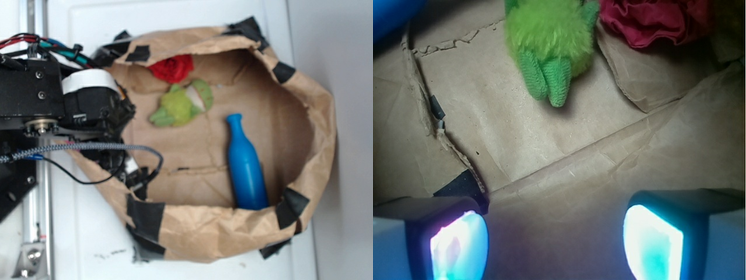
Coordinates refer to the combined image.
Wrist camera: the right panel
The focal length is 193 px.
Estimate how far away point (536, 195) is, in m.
0.104
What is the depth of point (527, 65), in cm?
8.7
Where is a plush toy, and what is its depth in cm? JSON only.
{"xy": [548, 44], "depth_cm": 8.4}
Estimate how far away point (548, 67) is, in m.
0.089
